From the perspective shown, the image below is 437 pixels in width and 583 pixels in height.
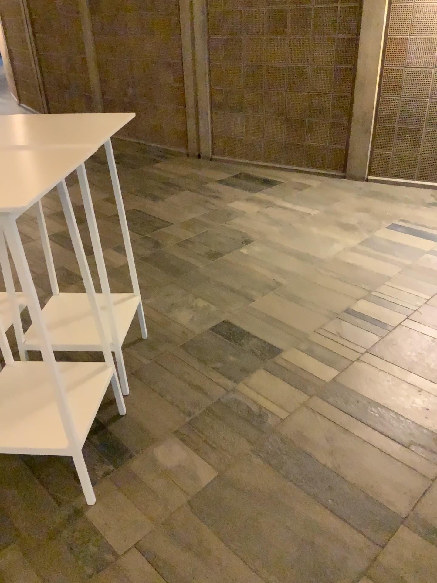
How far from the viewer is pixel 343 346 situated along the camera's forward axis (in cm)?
257

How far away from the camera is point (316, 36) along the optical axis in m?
4.55

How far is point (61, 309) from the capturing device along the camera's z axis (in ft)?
7.77

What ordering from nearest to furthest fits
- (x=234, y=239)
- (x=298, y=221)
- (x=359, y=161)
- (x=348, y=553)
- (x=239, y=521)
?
(x=348, y=553) → (x=239, y=521) → (x=234, y=239) → (x=298, y=221) → (x=359, y=161)

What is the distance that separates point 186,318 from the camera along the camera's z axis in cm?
286

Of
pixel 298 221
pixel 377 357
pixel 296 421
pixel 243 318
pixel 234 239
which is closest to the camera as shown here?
pixel 296 421

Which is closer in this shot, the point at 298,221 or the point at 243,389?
the point at 243,389

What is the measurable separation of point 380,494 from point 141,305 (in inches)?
68.0

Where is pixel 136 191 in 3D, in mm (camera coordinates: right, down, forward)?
(-819, -949, 4891)

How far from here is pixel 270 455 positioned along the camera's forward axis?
6.39ft

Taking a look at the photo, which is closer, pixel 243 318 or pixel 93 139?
pixel 93 139

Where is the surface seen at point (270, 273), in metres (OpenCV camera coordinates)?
(0.37, -0.08, 3.31)

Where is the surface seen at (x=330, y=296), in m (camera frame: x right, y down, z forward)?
(0.70, 0.07, 3.03)

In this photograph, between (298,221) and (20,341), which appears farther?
(298,221)

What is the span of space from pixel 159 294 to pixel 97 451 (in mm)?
1297

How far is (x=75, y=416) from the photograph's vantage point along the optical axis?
5.77 ft

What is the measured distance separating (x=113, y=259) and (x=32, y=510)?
1.84 metres

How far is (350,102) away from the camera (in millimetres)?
4680

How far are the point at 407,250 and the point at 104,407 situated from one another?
2.43 metres

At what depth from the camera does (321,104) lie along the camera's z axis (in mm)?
4812

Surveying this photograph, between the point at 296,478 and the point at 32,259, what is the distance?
1.82 m

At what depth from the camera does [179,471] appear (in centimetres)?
190

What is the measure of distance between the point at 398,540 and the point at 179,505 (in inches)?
29.9
